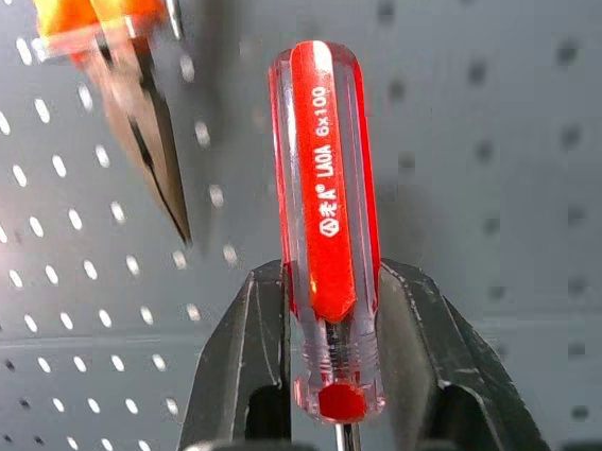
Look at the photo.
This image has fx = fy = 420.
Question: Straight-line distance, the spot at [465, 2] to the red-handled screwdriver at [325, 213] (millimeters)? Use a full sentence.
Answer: The 3D distance between the spot at [465, 2] and the red-handled screwdriver at [325, 213] comes to 101 mm.

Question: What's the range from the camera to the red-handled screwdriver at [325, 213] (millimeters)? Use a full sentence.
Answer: Seen from the camera, the red-handled screwdriver at [325, 213] lies at a depth of 99 mm.

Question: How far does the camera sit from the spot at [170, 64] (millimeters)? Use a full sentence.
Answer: The spot at [170, 64] sits 175 mm from the camera.

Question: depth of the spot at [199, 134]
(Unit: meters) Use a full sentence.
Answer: The range from the camera to the spot at [199, 134] is 0.180 m.

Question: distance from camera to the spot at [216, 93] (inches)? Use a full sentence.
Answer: Looking through the camera, the spot at [216, 93] is about 6.9 in away.

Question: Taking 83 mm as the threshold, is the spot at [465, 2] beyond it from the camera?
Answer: yes

